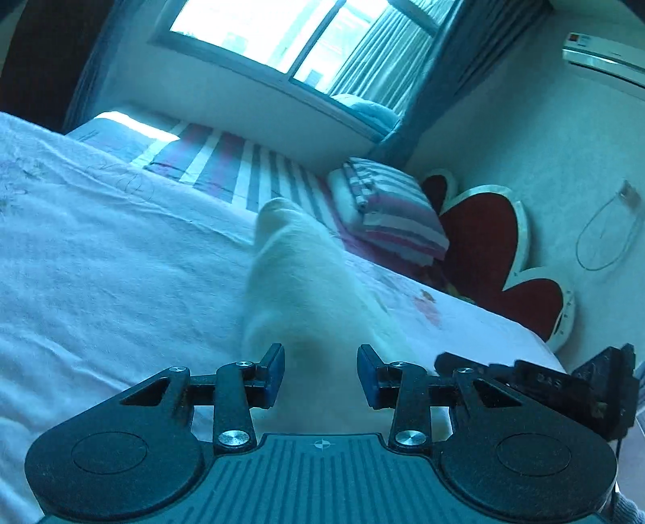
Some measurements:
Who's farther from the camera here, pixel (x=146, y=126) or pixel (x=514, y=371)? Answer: pixel (x=146, y=126)
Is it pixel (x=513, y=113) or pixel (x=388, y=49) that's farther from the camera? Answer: pixel (x=388, y=49)
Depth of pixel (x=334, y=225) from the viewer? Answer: 134.4 cm
